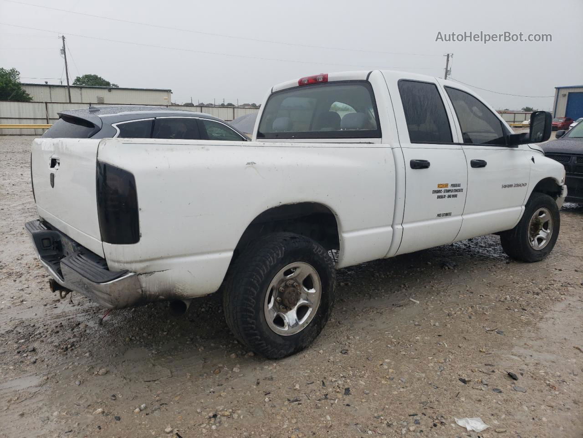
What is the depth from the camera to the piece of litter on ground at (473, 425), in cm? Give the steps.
Opposite edges: (458, 424), (487, 425)
Physical span across the line of sight ≈ 15.8 cm
Span in pixels = sqrt((487 - 458)^2 + (425 - 424)^2) = 29 px
Focal length ≈ 450 px
Depth = focal length * physical span / span in pixels = 450 * 15.8 / 29 = 245.2 cm
